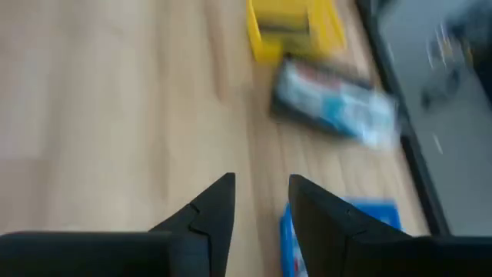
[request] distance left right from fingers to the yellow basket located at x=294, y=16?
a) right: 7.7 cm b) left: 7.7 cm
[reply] a)
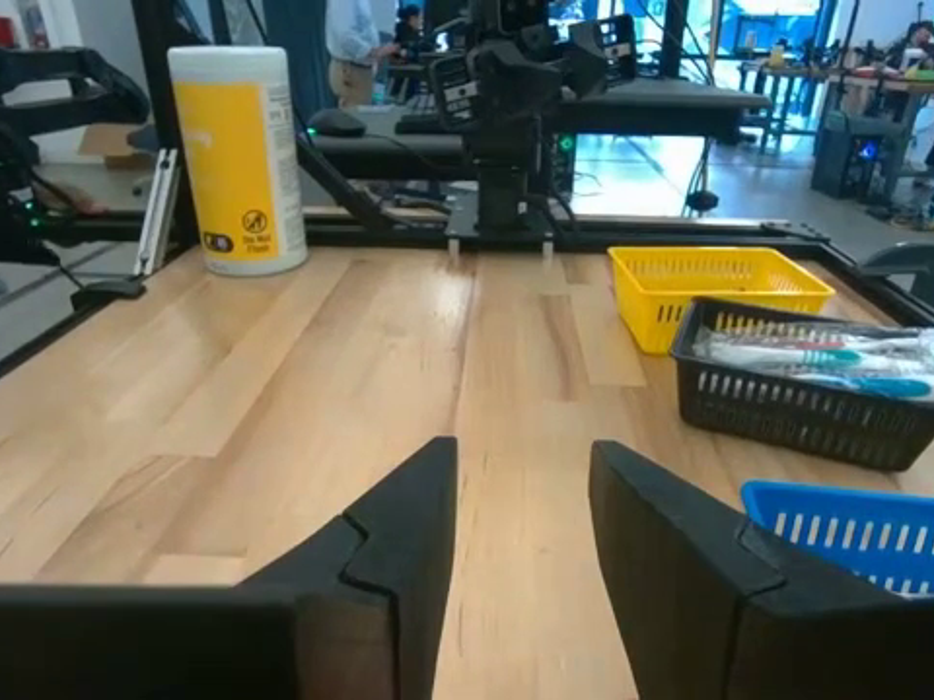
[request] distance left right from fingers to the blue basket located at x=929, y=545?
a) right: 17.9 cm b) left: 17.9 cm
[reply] a)
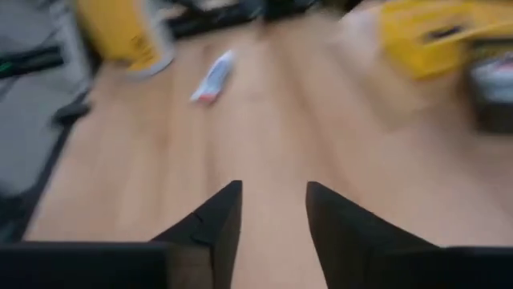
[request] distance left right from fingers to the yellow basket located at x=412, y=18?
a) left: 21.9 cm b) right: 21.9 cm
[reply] b)
